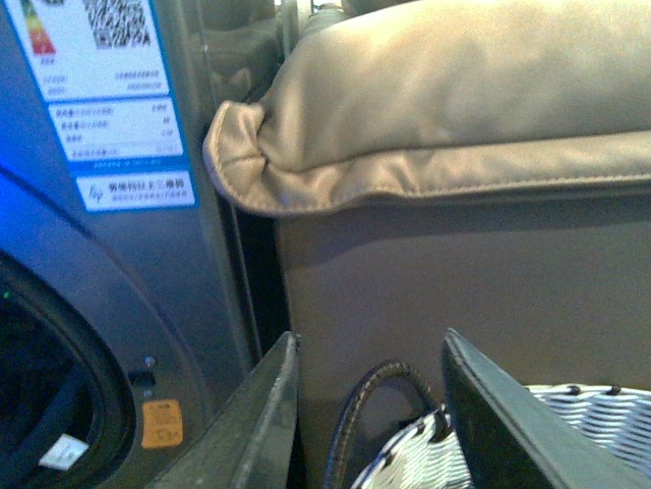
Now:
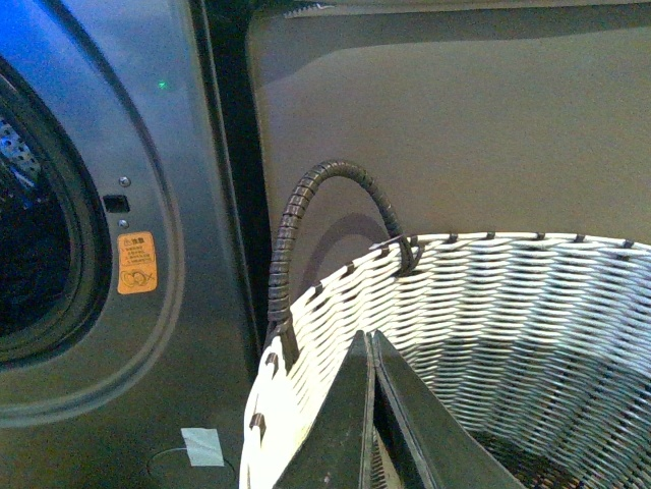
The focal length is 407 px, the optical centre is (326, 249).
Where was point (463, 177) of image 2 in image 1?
[496, 341]
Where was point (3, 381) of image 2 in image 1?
out of view
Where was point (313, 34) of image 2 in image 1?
[346, 226]
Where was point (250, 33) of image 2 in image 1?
[280, 226]
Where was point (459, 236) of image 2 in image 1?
hidden
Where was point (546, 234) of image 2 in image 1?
[578, 384]
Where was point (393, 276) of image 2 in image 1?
[425, 441]
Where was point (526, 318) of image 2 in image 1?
hidden
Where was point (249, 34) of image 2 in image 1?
[279, 227]
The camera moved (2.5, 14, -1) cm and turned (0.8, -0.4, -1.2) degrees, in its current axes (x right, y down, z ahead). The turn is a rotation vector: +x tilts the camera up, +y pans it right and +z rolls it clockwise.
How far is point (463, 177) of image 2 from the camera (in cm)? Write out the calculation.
In image 1: (496, 341)
Lens distortion: small
Without the rotation = (496, 341) rotated by (-0.8, 0.4, 1.2) degrees = (498, 351)
Parallax in y = 351 − 177 = 174 px
Pixels from centre = 351 − 249 = 102 px
Depth = (focal length × move down − pixels from centre × move ahead) / parallax = (407 × 14 − 102 × (-1)) / 174 = (5698 − (-102)) / 174 = 5800 / 174 = 33.3 cm
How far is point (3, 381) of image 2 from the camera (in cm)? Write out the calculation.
In image 1: out of view, so can't triangulate
Depth by eye ≈ 43.5 cm
